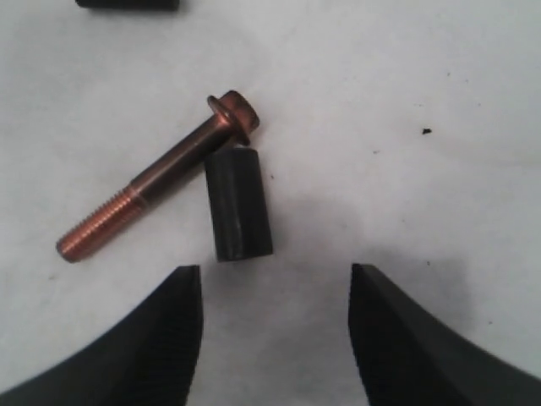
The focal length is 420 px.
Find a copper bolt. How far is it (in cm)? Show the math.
Position in the image: (233, 120)
Edges: (84, 258), (247, 102)
Size in pixels = √((247 - 84)² + (258 - 102)²) = 226 px
Physical size ≈ 7.5 cm
Depth = focal length · physical size / size in pixels = 420 · 7.5 / 226 = 13.9 cm
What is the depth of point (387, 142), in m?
0.16
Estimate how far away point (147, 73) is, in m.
0.16
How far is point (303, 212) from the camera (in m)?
0.15
